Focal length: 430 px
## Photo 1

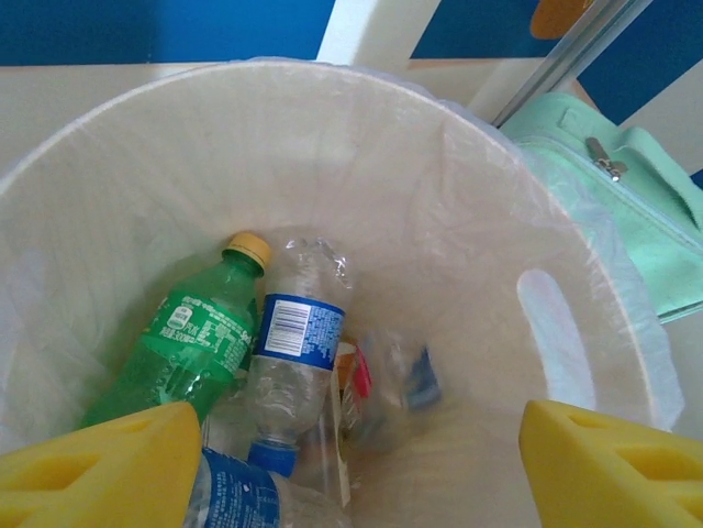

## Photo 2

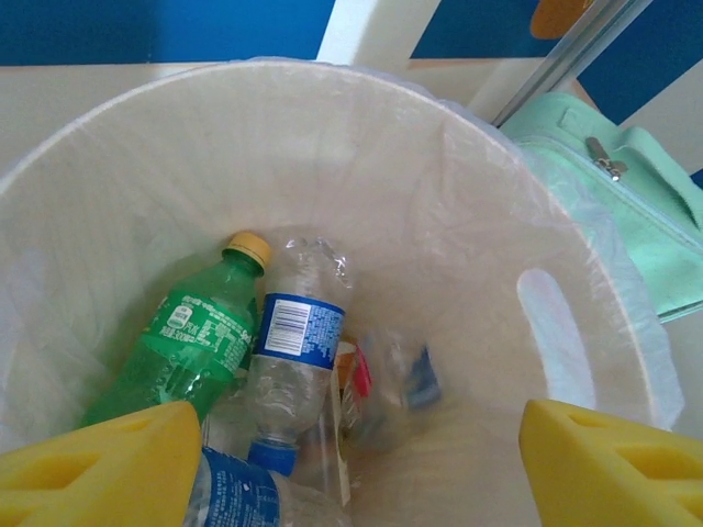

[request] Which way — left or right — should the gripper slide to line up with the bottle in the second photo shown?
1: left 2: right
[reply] 1: left
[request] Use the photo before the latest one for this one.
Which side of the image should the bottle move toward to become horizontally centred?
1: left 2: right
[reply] 2: right
